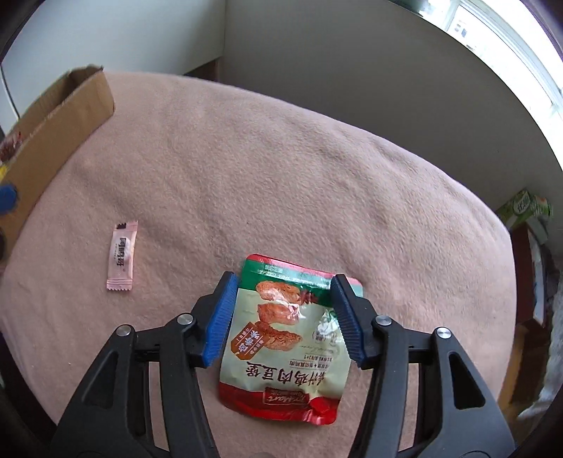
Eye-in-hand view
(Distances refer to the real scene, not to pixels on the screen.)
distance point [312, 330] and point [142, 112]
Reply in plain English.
About 0.264 meters.

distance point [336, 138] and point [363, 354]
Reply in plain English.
About 0.181 meters.

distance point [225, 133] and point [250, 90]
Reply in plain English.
About 0.603 meters.

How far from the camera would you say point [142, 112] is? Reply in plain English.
Roughly 0.183 meters.

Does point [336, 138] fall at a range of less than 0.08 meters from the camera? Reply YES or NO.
NO.

